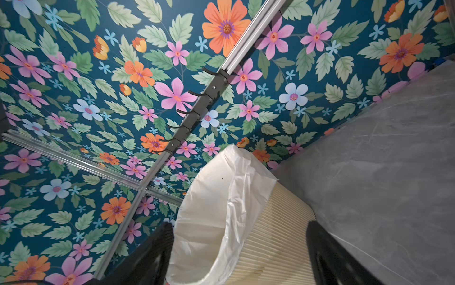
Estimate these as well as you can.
Operator: Is the cream ribbed bin at <274, 261> on the gripper's right or left side?
Robot: right
Operator: How far above or below the gripper's pointing line is the cream ribbed bin at <274, 261> in the wrist camera image? Give it in cm. Just the number. Positive means down.
Robot: +22.7
Operator: 6 centimetres forward along the gripper axis — would that still leave it short of the cream ribbed bin at <274, 261>? True or false?
Robot: true
